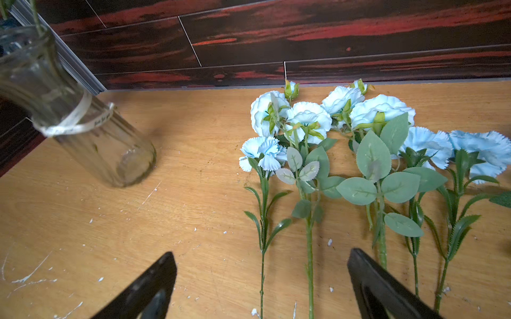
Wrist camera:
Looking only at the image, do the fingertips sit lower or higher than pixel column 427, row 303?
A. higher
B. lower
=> A
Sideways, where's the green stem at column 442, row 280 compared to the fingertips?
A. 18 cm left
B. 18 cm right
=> B
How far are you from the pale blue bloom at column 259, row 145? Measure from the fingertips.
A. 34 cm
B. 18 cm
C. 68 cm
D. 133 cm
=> B
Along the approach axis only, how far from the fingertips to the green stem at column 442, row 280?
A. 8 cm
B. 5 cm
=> B
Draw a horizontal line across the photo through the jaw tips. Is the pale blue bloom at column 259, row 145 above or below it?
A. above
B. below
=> A
